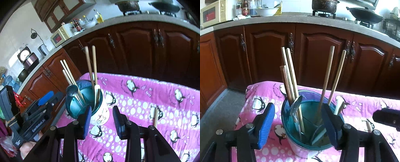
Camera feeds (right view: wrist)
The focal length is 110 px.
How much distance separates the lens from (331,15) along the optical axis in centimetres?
79.3

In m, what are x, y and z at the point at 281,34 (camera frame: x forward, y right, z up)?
(0.669, -0.123, 0.317)

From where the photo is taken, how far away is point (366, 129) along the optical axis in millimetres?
275

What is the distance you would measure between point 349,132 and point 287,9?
128.1 cm

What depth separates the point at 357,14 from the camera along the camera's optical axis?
705mm

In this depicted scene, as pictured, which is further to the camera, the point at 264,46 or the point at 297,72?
the point at 297,72

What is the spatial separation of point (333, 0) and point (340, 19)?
0.380 m

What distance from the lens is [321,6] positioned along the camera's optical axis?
671mm

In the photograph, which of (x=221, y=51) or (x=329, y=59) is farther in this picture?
(x=221, y=51)

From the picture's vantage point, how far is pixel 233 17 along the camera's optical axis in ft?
2.814

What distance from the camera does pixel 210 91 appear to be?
77.9 centimetres

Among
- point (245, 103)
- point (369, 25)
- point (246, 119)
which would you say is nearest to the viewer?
point (246, 119)

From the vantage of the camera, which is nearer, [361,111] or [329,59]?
[329,59]

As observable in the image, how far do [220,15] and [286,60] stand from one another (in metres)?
1.194

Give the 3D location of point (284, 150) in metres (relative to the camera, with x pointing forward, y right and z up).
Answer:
(0.225, -0.038, -0.174)

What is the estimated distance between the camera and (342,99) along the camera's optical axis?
32.9 cm

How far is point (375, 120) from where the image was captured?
0.119 meters

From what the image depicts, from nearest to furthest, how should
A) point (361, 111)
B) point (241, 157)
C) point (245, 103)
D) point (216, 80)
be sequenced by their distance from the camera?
point (241, 157)
point (361, 111)
point (245, 103)
point (216, 80)

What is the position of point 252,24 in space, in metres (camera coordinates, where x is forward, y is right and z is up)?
(0.637, -0.339, 0.408)

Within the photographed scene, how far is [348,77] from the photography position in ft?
2.583

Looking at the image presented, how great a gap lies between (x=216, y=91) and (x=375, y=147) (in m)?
1.252

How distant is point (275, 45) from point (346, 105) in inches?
24.37

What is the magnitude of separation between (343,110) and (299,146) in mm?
227
